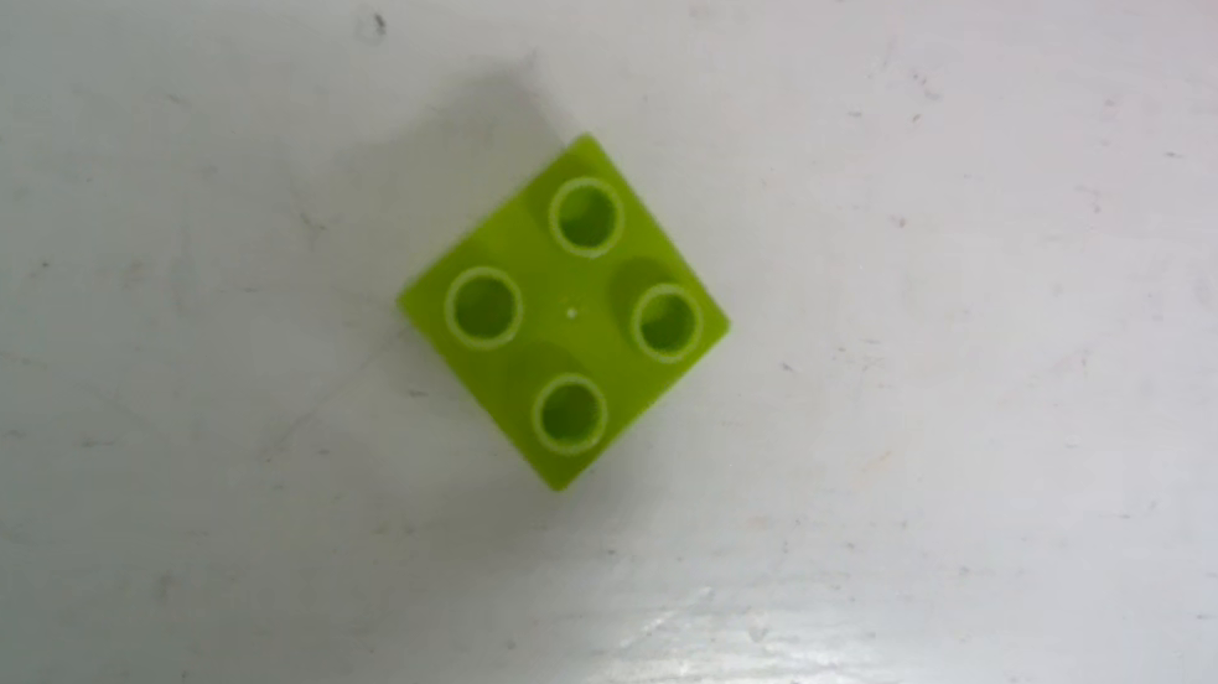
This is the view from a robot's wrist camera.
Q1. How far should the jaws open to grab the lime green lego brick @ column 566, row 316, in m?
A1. Just about 0.031 meters.

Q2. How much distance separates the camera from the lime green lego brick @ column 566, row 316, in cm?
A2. 10.6 centimeters from the camera.

